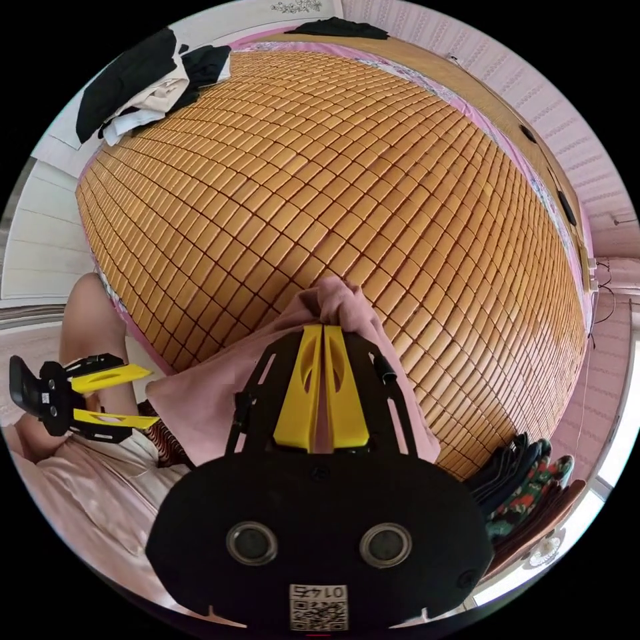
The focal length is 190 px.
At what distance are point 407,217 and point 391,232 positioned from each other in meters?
0.038

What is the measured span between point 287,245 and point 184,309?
155mm

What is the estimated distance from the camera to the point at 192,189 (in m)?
0.190

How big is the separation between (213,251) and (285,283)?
0.338 feet

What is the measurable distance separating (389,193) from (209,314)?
0.278 meters

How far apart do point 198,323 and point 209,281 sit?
0.055 metres

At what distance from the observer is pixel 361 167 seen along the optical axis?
0.197 m

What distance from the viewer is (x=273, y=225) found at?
19.8 centimetres

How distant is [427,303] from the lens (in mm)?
208

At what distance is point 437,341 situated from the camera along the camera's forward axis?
21.2 centimetres

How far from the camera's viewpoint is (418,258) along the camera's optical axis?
208 millimetres

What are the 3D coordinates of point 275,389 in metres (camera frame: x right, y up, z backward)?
(-0.019, -0.027, -0.076)

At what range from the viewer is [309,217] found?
0.198 meters

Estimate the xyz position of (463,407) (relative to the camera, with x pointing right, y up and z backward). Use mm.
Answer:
(222, -126, -225)

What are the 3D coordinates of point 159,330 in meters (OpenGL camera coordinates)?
(-0.227, -0.005, -0.204)

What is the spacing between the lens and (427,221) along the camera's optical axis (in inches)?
8.17

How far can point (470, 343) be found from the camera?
0.711 feet

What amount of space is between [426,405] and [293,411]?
23.2 cm
